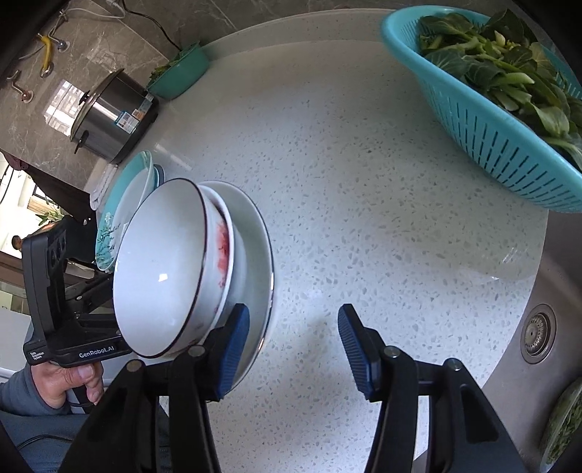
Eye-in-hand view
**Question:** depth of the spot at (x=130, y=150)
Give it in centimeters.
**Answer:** 44.7cm

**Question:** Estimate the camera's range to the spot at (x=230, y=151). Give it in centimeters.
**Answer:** 25.2cm

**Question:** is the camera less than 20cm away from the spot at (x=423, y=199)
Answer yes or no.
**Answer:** Yes

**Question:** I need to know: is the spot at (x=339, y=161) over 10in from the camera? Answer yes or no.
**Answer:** No

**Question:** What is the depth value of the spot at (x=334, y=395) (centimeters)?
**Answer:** 13.5cm

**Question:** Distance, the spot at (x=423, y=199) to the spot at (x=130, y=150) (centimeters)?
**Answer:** 64.9cm

